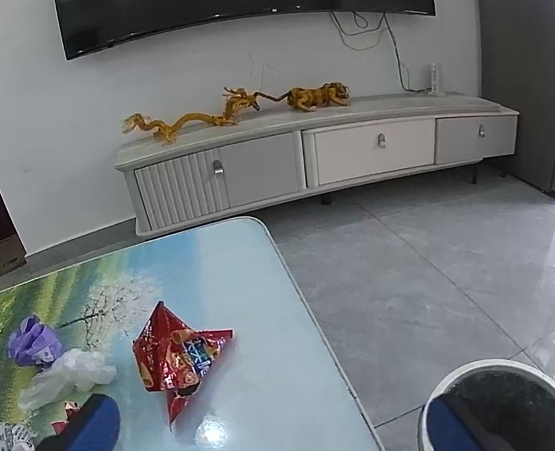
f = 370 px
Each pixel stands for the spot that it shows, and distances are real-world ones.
What's the spatial distance between the spot at <224, 12> and the spot at <414, 35>?
~3.0ft

closer to camera: the spot at <249, 309> or the spot at <345, 146>?
The spot at <249, 309>

For the spot at <224, 12> and the spot at <414, 35>, which is farther from the camera?
The spot at <414, 35>

I'd like to know the distance between the spot at <345, 146> and the spot at <320, 386>.
~4.0ft

